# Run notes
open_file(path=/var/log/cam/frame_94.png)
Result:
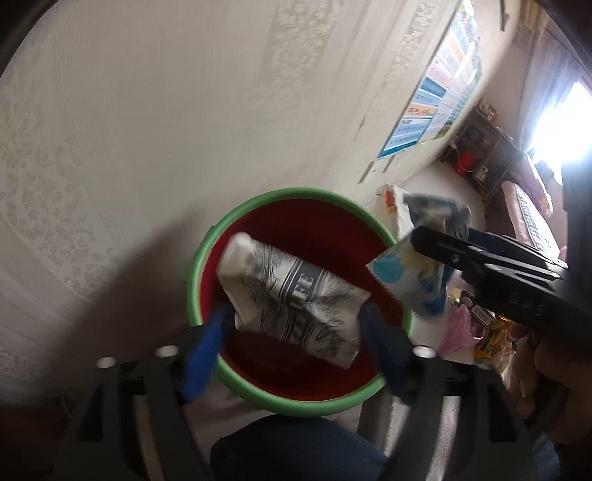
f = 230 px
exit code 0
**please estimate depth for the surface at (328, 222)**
approx. 302 millimetres

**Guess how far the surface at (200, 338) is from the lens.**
approx. 78 millimetres

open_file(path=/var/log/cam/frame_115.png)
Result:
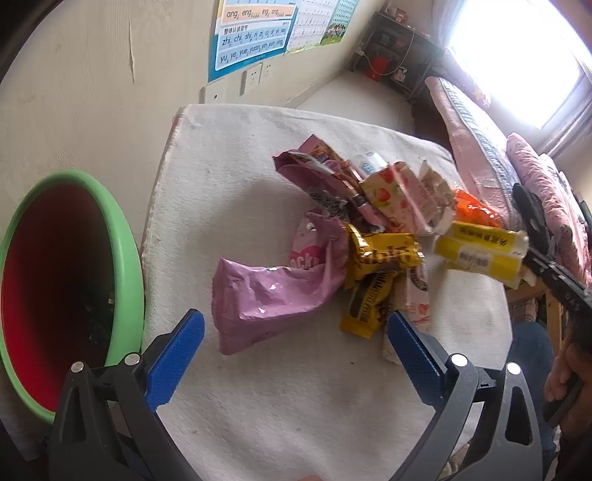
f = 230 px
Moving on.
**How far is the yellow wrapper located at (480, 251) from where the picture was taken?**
approx. 192 millimetres

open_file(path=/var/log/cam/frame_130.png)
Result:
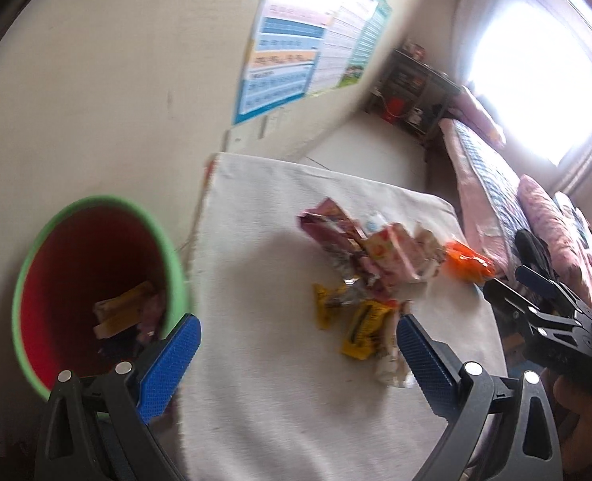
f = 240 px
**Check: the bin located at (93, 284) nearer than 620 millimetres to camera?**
yes

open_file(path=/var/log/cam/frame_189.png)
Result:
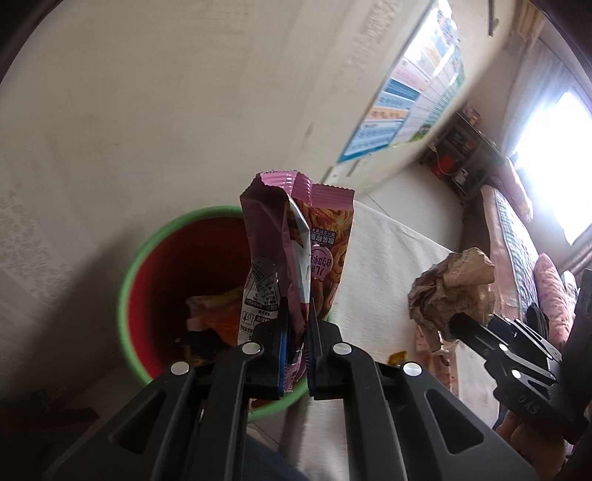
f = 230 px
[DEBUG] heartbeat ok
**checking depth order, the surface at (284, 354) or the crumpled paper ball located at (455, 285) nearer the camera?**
the surface at (284, 354)

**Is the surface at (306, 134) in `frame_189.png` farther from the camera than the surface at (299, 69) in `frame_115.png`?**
no

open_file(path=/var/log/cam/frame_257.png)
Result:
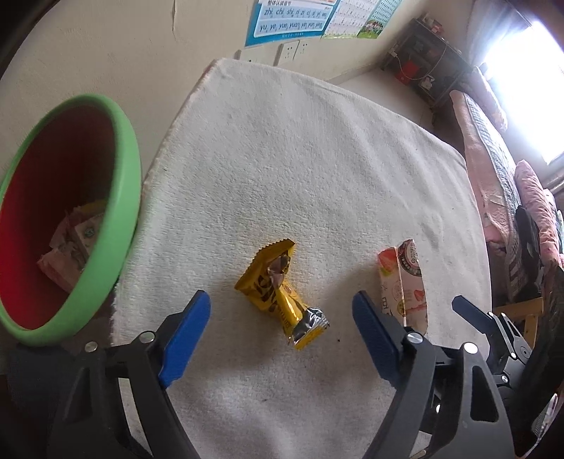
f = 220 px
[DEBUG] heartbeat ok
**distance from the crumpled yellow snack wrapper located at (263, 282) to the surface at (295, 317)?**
approx. 41 millimetres

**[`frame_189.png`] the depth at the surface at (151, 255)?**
approx. 233 millimetres

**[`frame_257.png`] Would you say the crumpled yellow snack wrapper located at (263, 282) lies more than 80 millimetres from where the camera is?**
yes

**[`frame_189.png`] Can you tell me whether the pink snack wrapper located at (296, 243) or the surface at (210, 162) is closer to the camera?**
the pink snack wrapper located at (296, 243)

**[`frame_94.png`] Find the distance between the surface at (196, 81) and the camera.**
approx. 142 millimetres

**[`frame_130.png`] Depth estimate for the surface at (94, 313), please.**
approx. 293 millimetres

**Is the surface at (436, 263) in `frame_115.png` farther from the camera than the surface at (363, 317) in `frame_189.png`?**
no

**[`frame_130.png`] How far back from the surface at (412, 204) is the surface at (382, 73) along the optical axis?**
approx. 1289 millimetres

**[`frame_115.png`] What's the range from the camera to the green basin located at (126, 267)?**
approx. 135 millimetres

